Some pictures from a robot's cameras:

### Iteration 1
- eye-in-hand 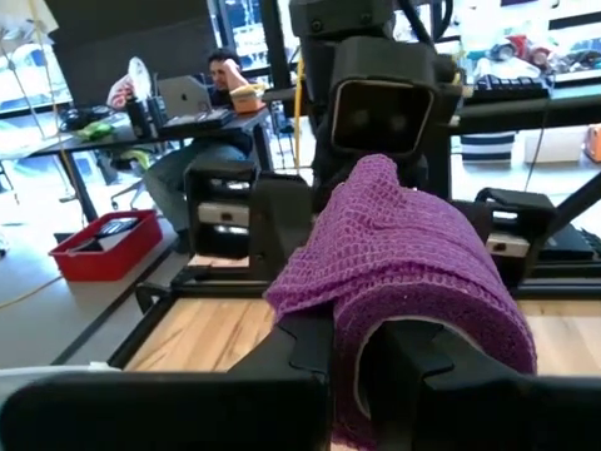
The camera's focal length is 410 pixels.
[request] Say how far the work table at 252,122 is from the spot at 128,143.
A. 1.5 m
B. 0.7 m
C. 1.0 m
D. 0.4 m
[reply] B
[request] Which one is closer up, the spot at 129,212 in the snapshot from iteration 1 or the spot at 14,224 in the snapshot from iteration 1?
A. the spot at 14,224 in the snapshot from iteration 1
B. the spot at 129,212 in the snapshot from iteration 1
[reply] B

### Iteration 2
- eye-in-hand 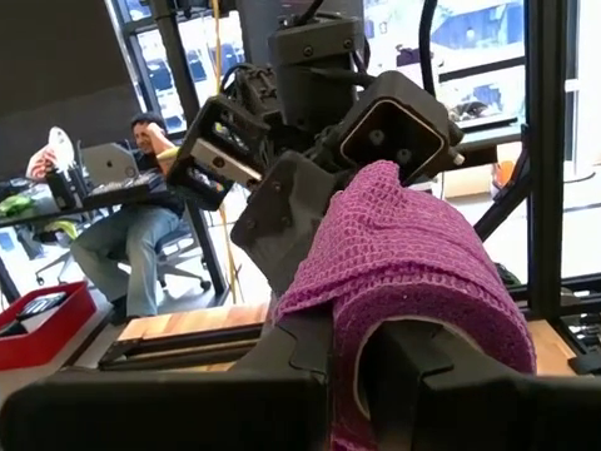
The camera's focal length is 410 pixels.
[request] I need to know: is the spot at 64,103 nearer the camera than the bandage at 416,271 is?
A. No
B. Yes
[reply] A
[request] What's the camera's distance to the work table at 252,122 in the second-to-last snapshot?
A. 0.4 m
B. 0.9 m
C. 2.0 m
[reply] C

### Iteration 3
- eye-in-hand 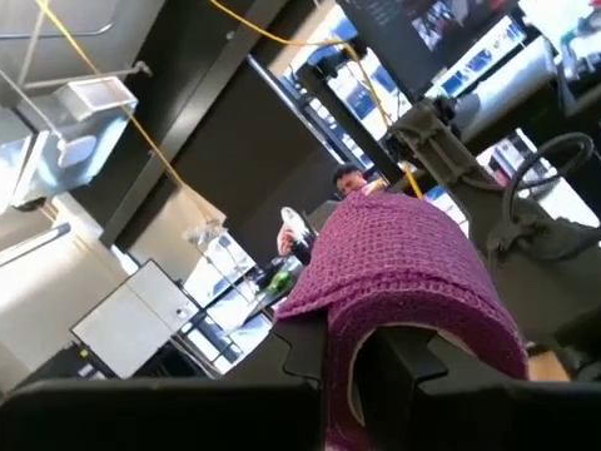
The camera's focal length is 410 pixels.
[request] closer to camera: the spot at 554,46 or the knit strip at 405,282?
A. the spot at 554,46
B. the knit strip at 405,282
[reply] B
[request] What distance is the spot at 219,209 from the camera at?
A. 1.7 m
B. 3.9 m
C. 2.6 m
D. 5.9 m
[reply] B

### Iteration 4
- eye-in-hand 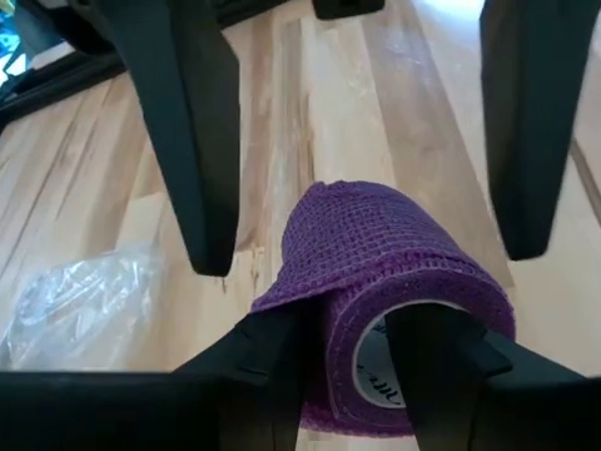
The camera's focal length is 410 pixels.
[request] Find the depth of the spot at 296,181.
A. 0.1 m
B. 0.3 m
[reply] B
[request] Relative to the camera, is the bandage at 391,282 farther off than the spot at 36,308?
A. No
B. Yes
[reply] A
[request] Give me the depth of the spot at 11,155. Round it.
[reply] 0.5 m.

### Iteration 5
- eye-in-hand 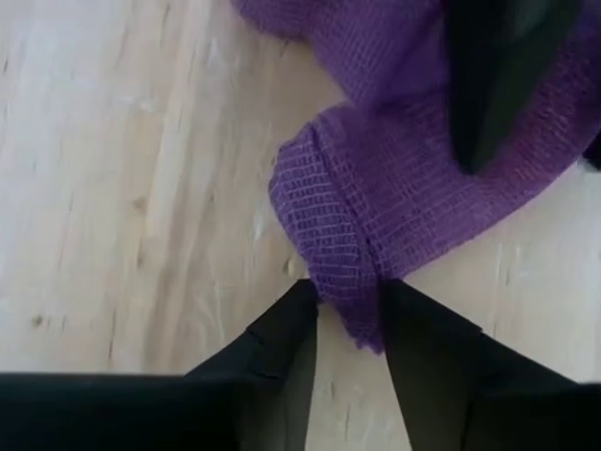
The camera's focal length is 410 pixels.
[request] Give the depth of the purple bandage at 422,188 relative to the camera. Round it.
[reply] 0.1 m.
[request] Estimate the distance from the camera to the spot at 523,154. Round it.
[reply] 0.1 m.

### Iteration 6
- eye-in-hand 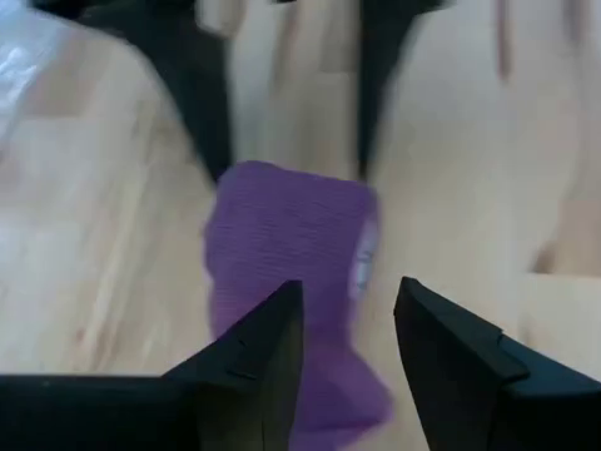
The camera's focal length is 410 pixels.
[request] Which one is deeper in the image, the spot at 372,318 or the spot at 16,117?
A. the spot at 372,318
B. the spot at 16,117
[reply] B
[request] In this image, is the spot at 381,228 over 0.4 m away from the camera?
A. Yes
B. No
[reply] B
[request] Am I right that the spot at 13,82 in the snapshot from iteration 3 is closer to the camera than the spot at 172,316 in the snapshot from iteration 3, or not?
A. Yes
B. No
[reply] A
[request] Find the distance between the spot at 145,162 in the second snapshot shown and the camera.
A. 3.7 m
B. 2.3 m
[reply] B
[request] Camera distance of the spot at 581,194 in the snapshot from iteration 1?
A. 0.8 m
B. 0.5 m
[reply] B
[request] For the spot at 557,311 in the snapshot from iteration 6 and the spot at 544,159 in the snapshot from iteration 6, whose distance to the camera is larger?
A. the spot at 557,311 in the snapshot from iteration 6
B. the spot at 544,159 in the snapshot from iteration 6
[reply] B
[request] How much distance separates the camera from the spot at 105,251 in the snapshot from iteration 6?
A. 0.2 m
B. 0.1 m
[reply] A
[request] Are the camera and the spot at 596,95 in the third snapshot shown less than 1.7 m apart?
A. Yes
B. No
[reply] A
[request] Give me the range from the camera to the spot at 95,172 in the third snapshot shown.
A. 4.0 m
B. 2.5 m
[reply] A
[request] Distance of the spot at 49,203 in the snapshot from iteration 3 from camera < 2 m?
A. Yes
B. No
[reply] B
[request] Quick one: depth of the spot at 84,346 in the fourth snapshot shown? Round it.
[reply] 0.3 m.
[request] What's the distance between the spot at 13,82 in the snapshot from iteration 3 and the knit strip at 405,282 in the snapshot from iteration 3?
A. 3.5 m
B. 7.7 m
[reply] A
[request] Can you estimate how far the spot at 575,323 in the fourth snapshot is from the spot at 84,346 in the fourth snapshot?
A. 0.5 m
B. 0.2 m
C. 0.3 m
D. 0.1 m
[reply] C
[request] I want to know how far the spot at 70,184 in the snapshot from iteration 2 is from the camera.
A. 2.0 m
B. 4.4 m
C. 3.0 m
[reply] A
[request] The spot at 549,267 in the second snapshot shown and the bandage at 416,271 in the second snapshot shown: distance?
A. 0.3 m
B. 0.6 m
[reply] B
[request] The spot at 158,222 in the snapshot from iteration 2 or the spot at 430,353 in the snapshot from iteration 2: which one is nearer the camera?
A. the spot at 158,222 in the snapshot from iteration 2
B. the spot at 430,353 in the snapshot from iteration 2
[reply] B
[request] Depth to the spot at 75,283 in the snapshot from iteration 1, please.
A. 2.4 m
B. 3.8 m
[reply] A
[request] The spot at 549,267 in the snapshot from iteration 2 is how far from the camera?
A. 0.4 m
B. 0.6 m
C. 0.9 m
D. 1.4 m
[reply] B
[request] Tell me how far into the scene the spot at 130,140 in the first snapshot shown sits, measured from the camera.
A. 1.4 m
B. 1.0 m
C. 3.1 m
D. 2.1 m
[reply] D
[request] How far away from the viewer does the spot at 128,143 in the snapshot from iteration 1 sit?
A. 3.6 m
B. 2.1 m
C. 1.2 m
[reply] B
